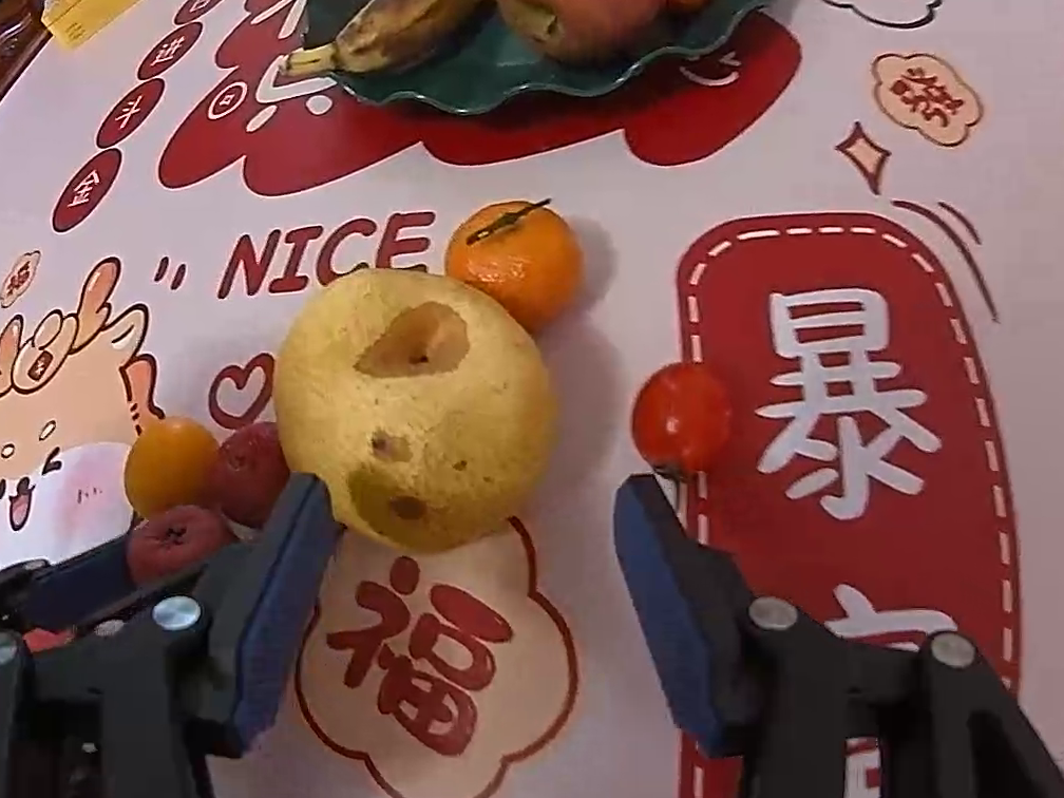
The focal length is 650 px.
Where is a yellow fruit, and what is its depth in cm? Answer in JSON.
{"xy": [414, 395], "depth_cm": 13.3}
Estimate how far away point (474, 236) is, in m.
0.175
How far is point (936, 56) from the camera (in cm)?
20.7
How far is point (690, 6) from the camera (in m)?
0.236
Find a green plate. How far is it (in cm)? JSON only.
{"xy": [483, 67], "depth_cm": 26.4}
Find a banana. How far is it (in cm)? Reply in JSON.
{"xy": [425, 4], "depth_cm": 25.1}
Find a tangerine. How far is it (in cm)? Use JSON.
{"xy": [519, 252], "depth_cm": 17.4}
